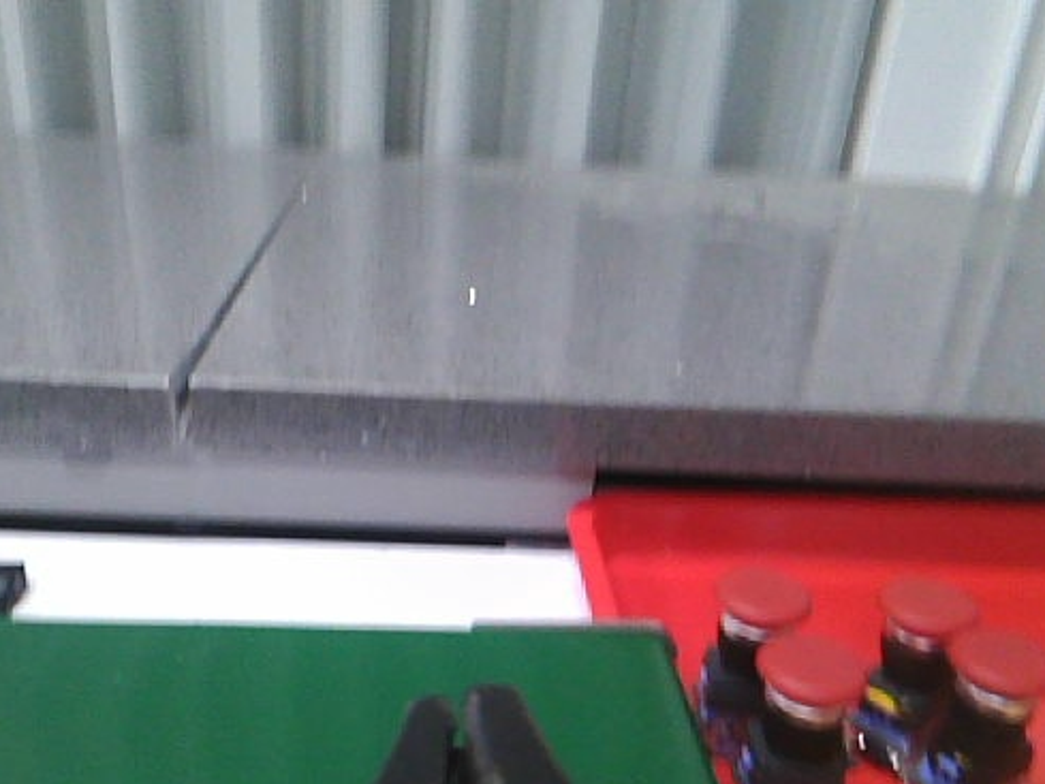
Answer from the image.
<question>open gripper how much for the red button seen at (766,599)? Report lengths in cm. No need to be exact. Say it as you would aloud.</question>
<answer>Three centimetres.</answer>
